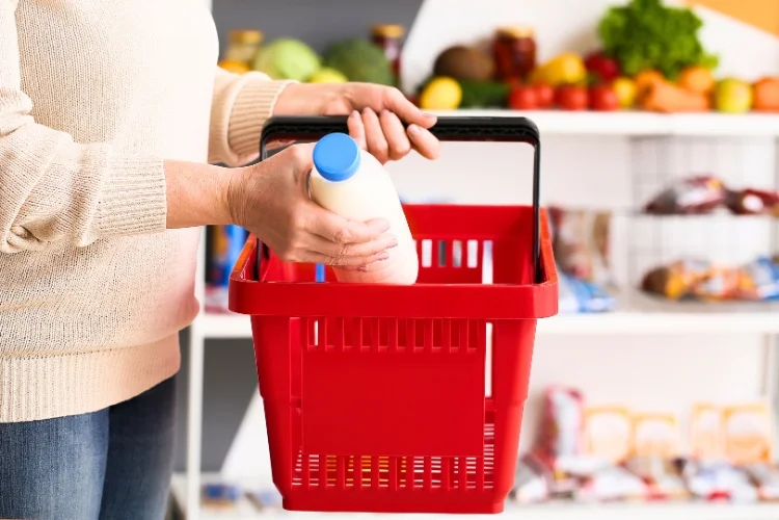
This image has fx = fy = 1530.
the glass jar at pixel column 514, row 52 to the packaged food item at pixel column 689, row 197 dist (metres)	0.4
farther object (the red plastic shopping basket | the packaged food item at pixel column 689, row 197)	packaged food item
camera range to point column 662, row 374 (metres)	3.1
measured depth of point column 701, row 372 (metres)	3.1
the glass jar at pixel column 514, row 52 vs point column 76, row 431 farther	glass jar at pixel column 514, row 52
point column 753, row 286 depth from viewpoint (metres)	2.8
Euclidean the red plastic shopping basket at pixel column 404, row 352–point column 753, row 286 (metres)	1.4
